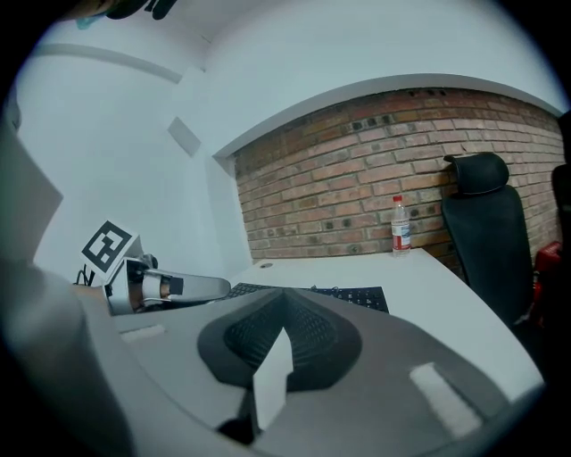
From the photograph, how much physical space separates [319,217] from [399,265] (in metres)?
0.39

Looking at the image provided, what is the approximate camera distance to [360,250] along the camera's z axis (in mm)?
570

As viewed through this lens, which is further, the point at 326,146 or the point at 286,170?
the point at 286,170

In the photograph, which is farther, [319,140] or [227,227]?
[227,227]

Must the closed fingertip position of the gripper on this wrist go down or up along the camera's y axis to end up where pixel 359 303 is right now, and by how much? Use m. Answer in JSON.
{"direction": "down", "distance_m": 0.112}

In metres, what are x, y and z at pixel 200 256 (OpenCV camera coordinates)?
(-0.509, 0.180, 0.716)

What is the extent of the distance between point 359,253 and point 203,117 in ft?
3.53

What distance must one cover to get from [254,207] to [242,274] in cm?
40.3

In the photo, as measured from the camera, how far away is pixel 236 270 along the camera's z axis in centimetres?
79.3

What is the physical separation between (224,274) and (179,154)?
0.80 meters

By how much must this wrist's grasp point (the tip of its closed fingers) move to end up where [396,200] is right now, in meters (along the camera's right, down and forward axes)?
(0.419, -0.150, 0.310)

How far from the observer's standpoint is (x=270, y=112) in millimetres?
503

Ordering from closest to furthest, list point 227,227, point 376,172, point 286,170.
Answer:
point 376,172
point 286,170
point 227,227

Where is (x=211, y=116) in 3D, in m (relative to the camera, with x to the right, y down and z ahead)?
(-0.403, -0.592, 0.551)

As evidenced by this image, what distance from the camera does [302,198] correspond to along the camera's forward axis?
2.206 feet

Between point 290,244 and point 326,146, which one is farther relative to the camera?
point 290,244

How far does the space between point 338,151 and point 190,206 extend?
2.848 ft

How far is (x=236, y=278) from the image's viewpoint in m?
0.60

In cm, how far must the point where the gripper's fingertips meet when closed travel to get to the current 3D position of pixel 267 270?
55.5

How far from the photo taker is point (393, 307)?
0.23 metres

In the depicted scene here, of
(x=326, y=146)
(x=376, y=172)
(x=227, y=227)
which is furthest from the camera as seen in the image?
(x=227, y=227)

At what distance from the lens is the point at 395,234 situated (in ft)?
1.40

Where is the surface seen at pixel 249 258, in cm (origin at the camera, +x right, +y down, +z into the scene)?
(-24.8, 21.7, 88.6)

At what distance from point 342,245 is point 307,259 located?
191 mm

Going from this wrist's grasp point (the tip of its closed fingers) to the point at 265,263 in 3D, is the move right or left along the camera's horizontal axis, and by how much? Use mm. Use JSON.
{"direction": "left", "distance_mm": 109}

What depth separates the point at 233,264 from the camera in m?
0.78

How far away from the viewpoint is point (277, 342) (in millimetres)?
217
